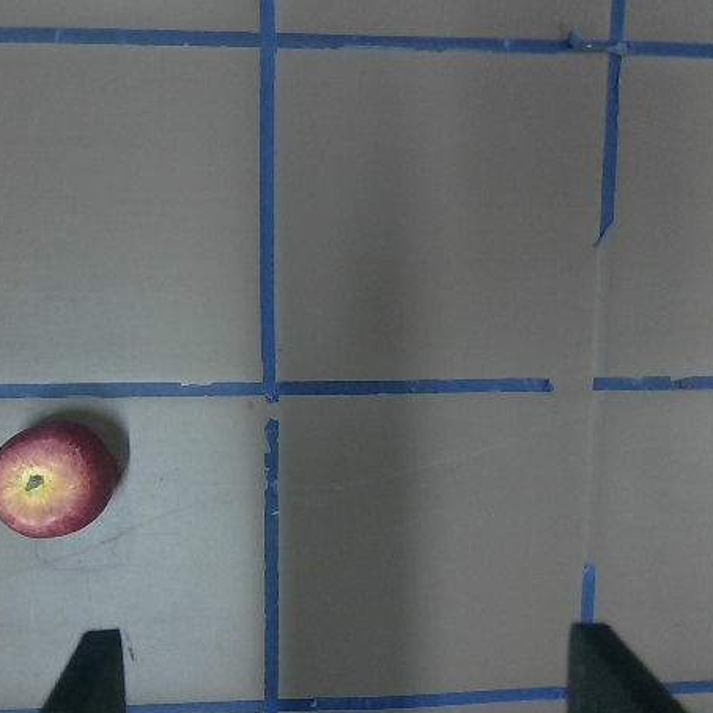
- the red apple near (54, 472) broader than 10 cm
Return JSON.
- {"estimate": false}
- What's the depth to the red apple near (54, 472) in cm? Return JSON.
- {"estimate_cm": 45.3}
